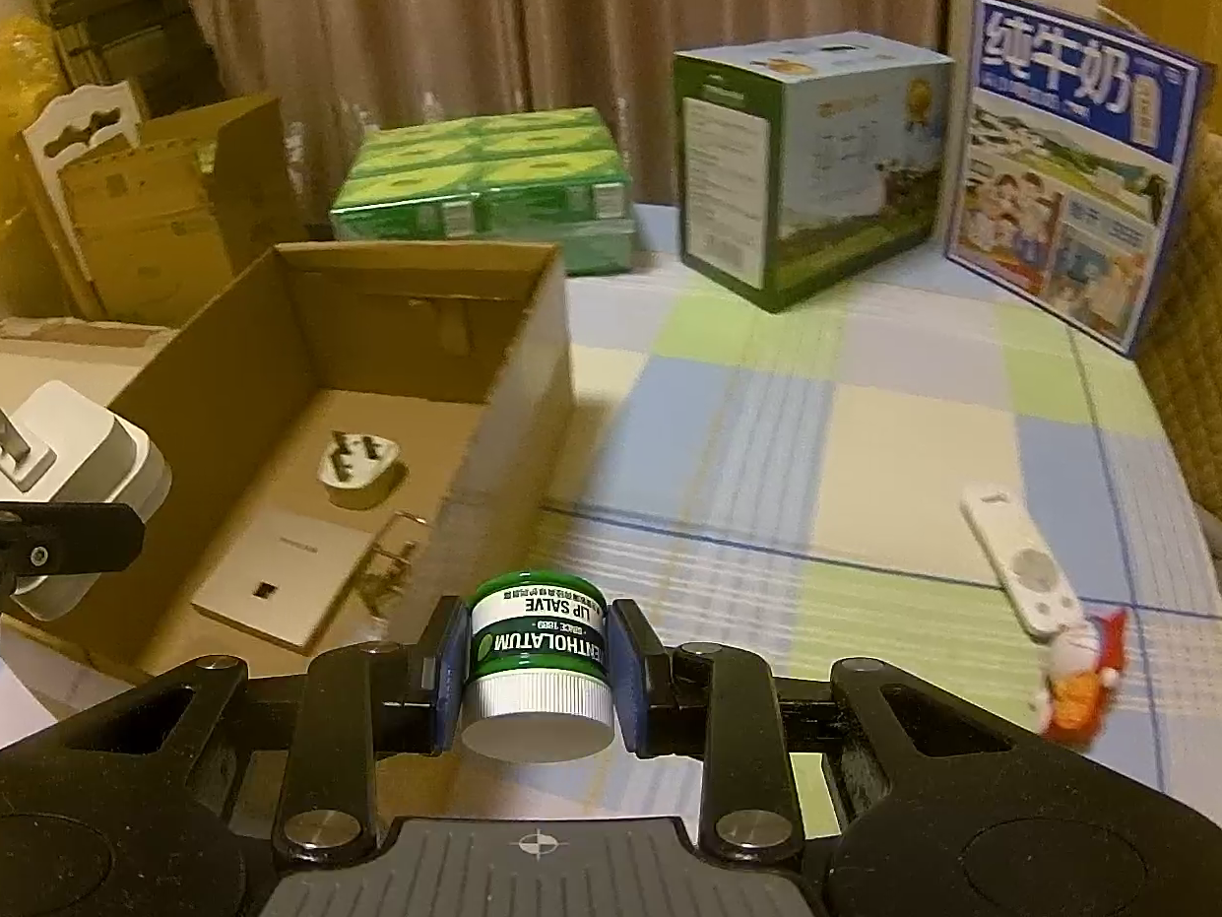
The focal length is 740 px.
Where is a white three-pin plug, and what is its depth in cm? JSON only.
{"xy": [359, 469], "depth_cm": 46.0}
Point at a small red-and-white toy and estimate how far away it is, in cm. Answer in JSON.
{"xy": [1074, 675], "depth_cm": 27.4}
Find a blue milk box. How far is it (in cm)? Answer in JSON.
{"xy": [1071, 163], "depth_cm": 47.7}
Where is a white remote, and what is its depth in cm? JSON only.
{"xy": [1015, 570], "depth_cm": 35.1}
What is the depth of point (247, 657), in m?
0.374
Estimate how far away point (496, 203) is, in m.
0.611
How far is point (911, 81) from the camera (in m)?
0.540
